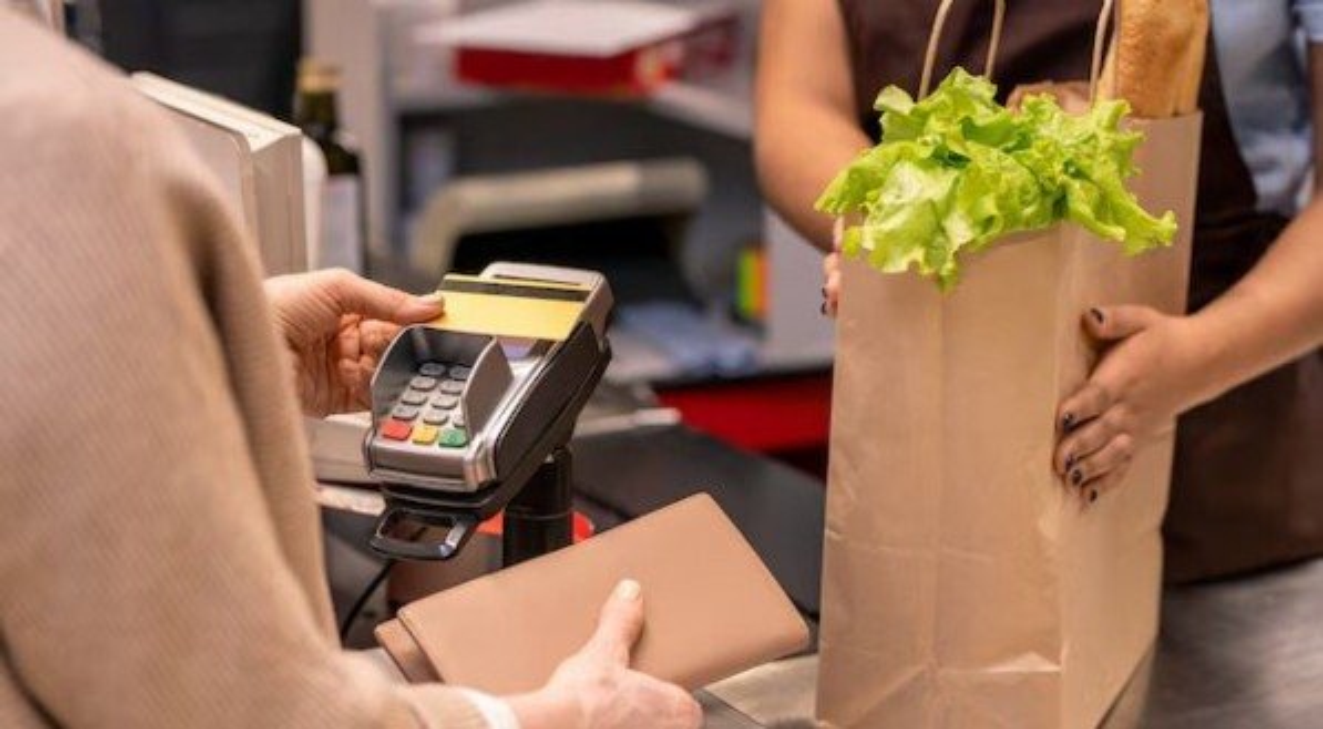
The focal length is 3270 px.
depth of the gold credit card at pixel 510,306 177 cm
